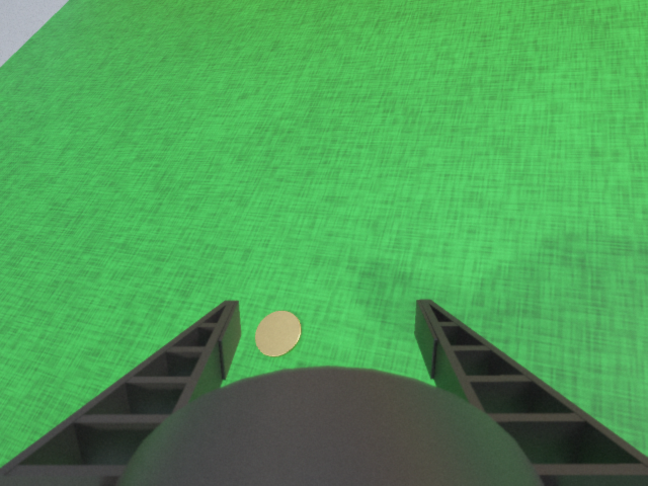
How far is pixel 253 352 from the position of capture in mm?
230

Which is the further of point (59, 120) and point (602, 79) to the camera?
point (59, 120)

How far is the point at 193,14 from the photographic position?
491 millimetres

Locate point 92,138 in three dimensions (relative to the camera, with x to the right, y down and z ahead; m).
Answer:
(-0.211, -0.096, 0.401)

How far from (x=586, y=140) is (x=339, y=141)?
14.9 centimetres

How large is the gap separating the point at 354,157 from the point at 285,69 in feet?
0.45

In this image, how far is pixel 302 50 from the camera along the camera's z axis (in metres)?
0.39

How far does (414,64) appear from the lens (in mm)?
329

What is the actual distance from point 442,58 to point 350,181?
0.13 meters

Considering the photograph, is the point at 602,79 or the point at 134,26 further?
the point at 134,26

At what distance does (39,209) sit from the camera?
0.36m

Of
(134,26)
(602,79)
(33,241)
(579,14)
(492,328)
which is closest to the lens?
(492,328)

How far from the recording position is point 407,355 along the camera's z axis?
0.676 feet

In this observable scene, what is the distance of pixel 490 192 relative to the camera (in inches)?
9.63

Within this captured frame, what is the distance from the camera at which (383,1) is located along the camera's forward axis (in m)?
0.39

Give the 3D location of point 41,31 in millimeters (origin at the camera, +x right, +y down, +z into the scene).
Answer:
(-388, -289, 602)

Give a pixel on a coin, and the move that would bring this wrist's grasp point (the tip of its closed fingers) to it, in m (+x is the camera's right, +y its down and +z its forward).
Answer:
(277, 333), offset (-0.026, 0.019, 0.062)

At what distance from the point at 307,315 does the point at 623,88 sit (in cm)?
22.8
